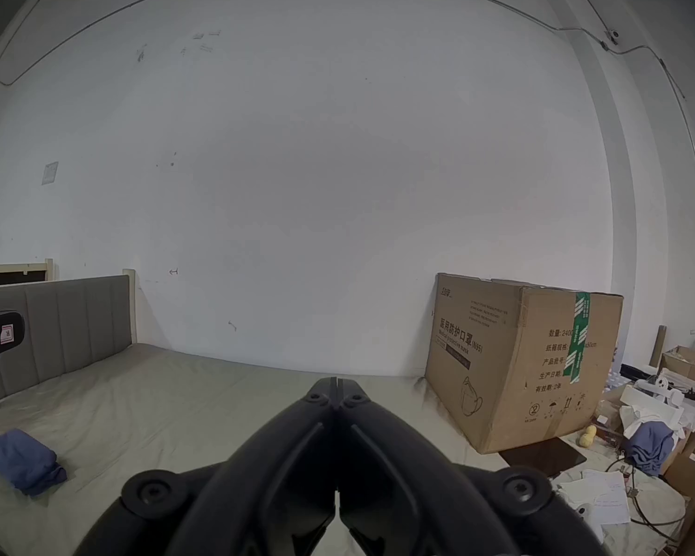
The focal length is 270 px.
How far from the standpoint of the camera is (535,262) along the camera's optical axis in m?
1.19

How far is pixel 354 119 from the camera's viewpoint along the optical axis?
111.8 centimetres

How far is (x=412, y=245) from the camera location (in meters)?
1.17

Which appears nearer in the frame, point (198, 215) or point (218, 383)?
point (218, 383)

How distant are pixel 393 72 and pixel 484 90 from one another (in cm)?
53.0

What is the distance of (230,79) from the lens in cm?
106.9

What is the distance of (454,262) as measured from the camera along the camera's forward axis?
1.18m

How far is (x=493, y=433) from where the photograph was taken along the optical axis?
1.985 ft

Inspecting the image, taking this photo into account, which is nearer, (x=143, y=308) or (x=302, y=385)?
(x=302, y=385)

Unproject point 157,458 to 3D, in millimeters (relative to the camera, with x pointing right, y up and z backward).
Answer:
(-448, -444, -431)

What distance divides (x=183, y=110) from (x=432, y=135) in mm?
1323

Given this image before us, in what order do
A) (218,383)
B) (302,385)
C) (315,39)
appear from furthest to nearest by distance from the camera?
(315,39) → (302,385) → (218,383)

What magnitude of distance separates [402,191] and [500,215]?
52.5 cm

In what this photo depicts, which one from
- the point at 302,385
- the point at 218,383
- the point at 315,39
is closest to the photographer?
the point at 218,383

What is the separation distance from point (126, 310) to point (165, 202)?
23.32 inches

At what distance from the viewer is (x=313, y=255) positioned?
45.42 inches

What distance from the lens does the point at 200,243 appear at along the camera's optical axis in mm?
1122

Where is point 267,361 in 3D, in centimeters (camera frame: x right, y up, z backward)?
(-37.1, -39.5, -117.3)

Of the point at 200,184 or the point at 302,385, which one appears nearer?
the point at 302,385

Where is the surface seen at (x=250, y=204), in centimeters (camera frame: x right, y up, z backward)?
(-44.2, 33.3, -112.4)

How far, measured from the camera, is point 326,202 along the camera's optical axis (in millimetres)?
1141

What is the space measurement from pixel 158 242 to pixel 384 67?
1.49m

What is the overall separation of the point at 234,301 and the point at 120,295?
0.61 m
